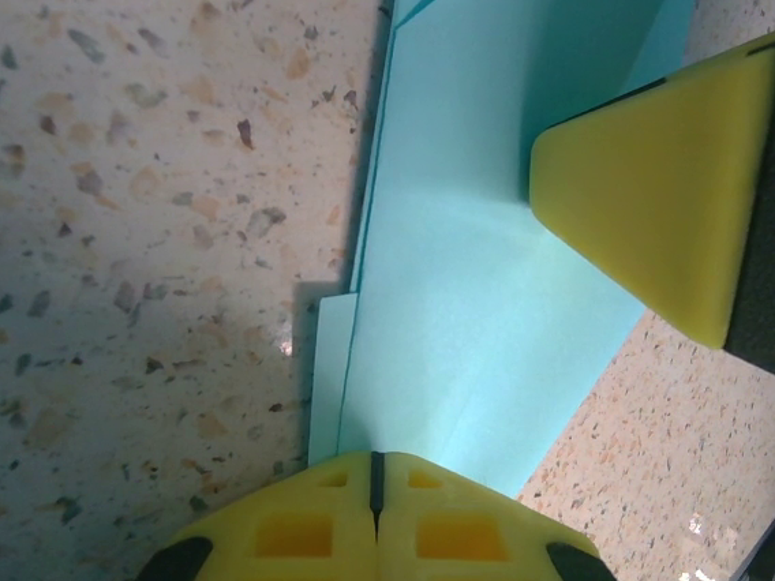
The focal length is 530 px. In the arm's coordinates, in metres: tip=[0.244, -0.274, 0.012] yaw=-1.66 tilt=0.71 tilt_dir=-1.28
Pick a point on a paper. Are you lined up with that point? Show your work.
Paper: pixel (487, 328)
Spot straight below the gripper: (366, 471)
Error right in the image ≈ 0.027 m
Error up in the image ≈ 0.023 m
Image right, in the arm's axes = (cos(yaw), sin(yaw)) = (cos(-1.66), sin(-1.66)) = (-0.089, -0.996)
Image up, in the arm's axes = (-sin(yaw), cos(yaw)) = (0.996, -0.089)
Move = error right × image right + error up × image up = 0.027 × (-0.089, -0.996) + 0.023 × (0.996, -0.089) = (0.021, -0.029) m
New position = tip + move = (0.244, -0.274) + (0.021, -0.029) = (0.265, -0.303) m
Length of the move = √(0.021² + (-0.029)²) = 0.036 m
Lined up (within 0.02 m)? 0.036 ≥ 0.02, so no
